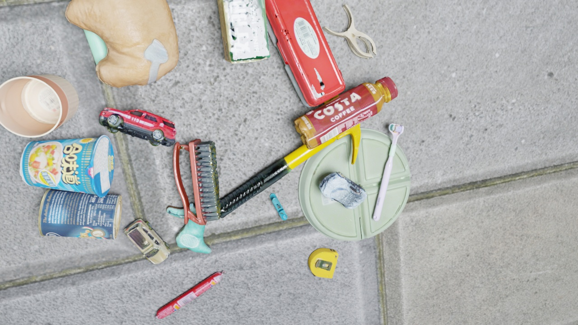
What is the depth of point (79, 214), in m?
0.64
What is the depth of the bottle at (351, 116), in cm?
68.7
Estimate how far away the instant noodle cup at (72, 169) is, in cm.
64.3
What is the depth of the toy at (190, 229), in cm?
74.2
